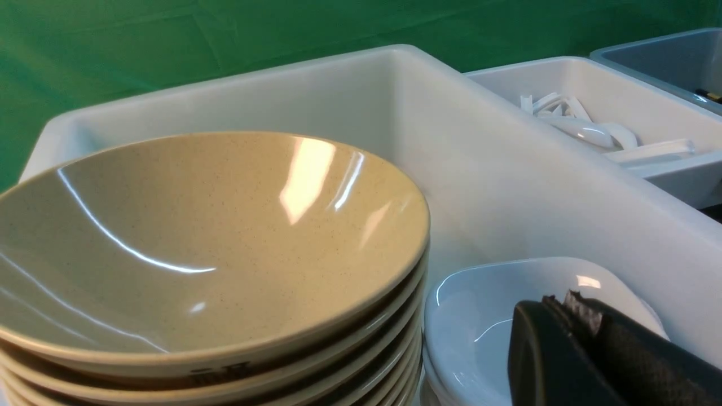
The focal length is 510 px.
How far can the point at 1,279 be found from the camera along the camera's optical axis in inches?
9.29

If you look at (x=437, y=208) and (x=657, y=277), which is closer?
(x=657, y=277)

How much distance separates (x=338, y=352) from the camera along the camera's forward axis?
202 mm

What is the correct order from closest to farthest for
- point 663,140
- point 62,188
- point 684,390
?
1. point 684,390
2. point 62,188
3. point 663,140

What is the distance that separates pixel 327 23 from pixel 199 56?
0.157 meters

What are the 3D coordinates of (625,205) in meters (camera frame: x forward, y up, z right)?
(0.329, 0.002, 0.169)

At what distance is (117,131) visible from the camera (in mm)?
566

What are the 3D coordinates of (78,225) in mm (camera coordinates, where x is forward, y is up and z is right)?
(299, -10, -166)

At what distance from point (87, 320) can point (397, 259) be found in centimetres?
16.7

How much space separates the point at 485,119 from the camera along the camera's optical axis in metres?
0.462

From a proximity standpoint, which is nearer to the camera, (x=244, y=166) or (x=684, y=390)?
(x=684, y=390)

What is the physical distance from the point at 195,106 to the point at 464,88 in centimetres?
29.8

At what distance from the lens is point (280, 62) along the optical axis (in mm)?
628

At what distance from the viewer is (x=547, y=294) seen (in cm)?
34.2

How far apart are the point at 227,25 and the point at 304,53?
9.5 centimetres

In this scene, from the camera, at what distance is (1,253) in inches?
9.75

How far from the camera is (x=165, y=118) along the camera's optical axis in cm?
57.2

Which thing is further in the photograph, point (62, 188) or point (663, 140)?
point (663, 140)

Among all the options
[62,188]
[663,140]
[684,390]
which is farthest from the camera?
[663,140]

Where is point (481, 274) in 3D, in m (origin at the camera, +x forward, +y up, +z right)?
(0.347, -0.045, 0.081)

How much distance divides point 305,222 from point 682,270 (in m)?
0.232

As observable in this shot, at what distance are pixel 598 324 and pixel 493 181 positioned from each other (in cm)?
37.9

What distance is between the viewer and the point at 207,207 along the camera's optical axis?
0.353 metres
